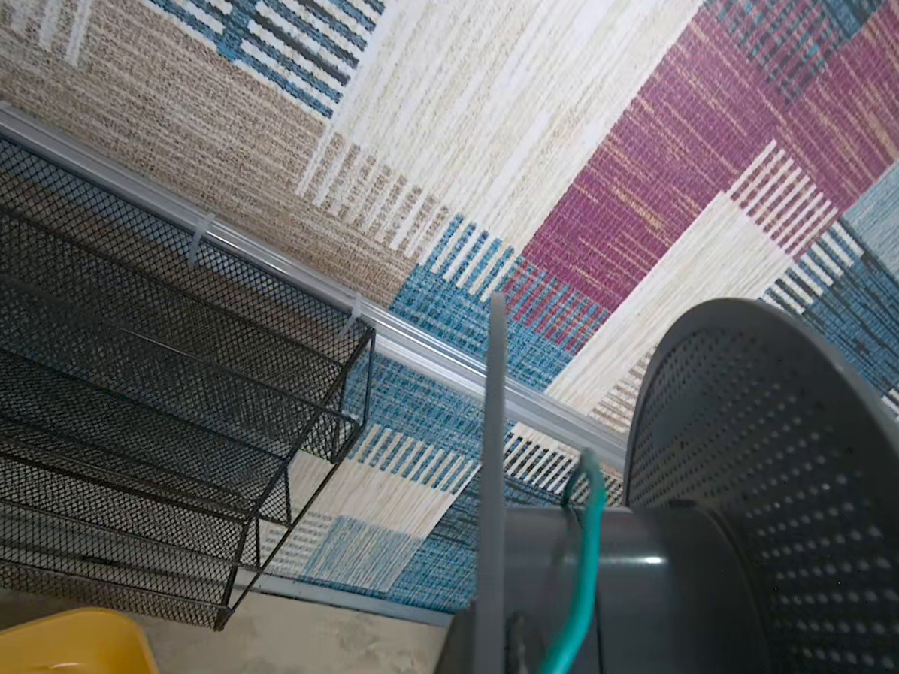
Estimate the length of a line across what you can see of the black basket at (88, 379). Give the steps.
Real span ~ 31.2 cm
Edges: (30, 590), (108, 191)
Span in the image = sqrt((108 - 30)**2 + (590 - 191)**2) = 407 px
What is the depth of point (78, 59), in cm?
35.6
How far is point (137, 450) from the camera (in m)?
0.522
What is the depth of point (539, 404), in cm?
55.5
